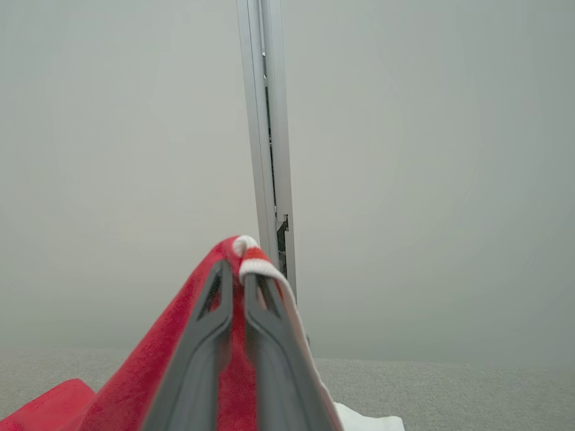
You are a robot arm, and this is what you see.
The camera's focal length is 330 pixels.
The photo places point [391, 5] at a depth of 578 mm.
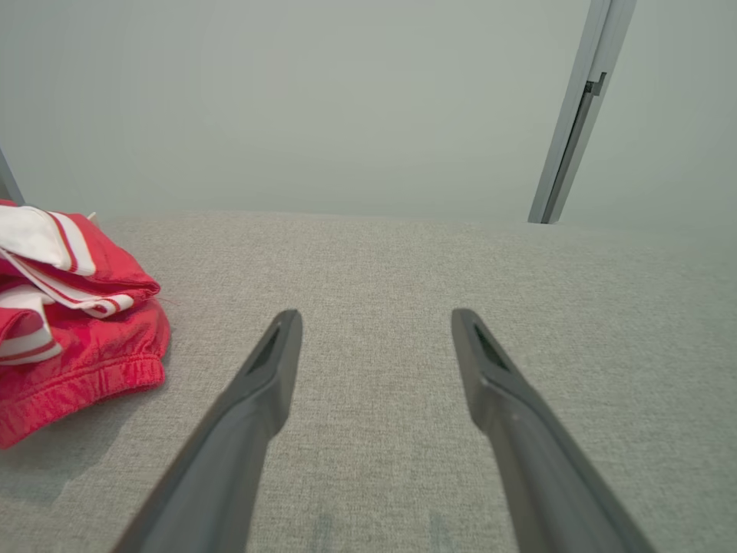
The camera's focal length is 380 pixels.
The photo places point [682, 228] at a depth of 720 mm.
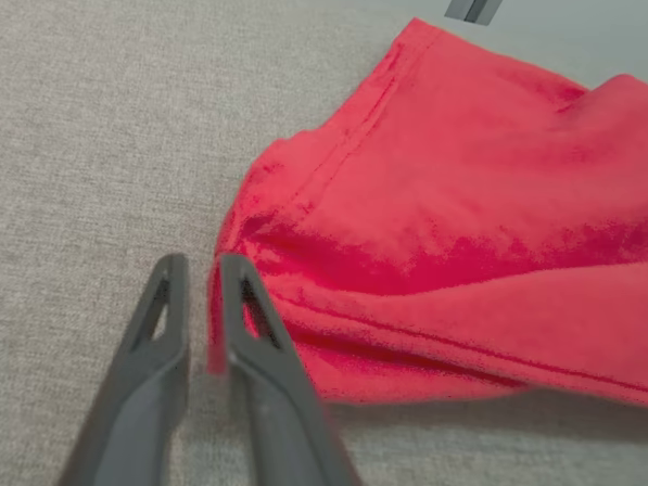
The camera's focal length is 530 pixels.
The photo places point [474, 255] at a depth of 186 mm.
